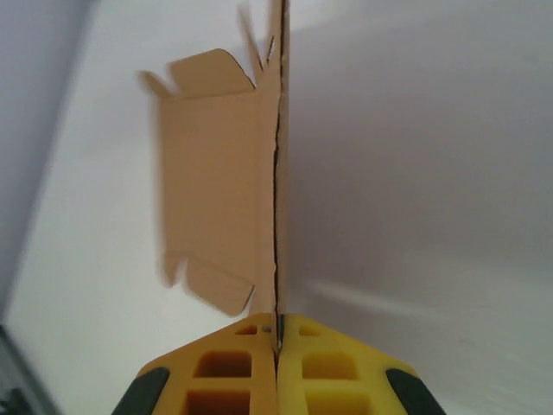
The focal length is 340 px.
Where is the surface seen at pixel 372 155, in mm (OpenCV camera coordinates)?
(62, -34, 220)

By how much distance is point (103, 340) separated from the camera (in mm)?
396

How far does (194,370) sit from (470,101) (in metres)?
0.197

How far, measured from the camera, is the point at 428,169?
0.196 metres

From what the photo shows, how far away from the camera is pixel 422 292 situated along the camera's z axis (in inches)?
7.28

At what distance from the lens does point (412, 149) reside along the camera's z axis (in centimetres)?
20.4

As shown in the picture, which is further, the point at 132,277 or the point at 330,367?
the point at 132,277

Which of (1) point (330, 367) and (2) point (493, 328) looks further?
(2) point (493, 328)

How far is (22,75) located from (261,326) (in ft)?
2.658

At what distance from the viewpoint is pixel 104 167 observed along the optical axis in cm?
48.8

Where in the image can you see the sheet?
(220,173)

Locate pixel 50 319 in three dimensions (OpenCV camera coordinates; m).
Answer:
(-0.346, 0.171, 0.507)

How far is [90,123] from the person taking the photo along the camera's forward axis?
564mm

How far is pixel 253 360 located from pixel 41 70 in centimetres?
83.1

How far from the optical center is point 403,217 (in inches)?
7.84

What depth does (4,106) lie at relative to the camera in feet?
2.094

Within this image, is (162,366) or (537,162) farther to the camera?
(537,162)

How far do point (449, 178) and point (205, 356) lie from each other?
16.8cm
